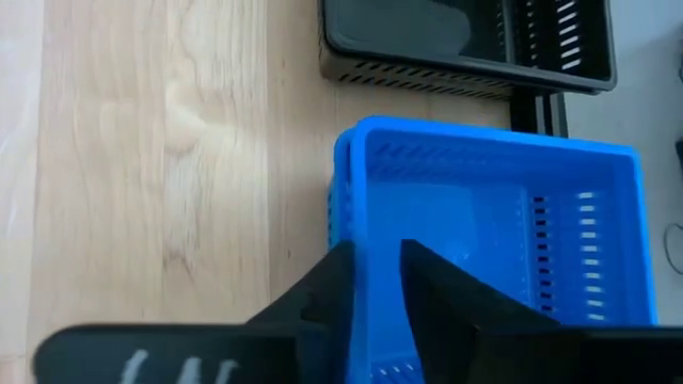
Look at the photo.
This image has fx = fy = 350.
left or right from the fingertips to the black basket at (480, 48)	right
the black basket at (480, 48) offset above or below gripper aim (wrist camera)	6.6 cm up
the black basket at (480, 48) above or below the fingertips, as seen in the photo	above
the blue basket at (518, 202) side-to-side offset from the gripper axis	9.2 cm right
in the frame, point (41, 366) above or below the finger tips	below
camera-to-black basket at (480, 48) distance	21.0 cm
